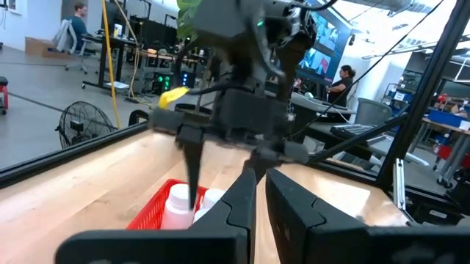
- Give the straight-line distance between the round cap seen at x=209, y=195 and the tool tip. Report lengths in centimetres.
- 22.1 centimeters.
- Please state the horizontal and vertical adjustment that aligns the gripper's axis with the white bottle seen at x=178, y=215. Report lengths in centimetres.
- 8.2 centimeters to the left / 13.8 centimeters down.
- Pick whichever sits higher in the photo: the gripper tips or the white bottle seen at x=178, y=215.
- The gripper tips.
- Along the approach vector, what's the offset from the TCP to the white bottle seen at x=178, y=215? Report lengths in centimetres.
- 14.3 centimeters.
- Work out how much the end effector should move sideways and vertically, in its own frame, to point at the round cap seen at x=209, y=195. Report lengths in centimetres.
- 4.7 centimeters to the left / 12.9 centimeters down.
